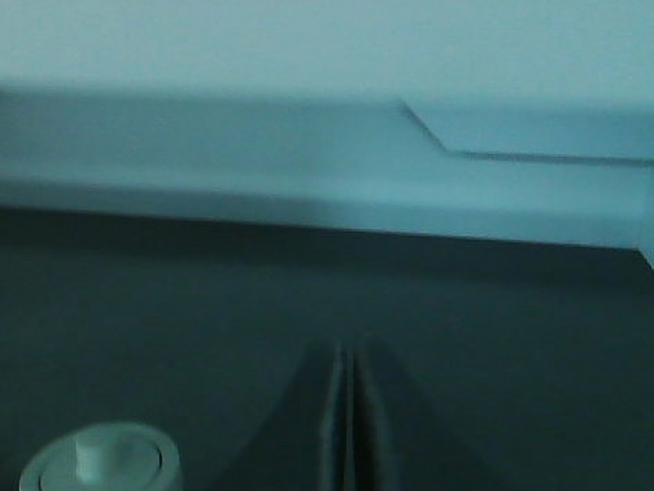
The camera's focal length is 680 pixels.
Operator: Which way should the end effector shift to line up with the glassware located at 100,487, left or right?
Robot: Left.
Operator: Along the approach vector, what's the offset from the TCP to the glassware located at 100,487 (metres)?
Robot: About 0.173 m.
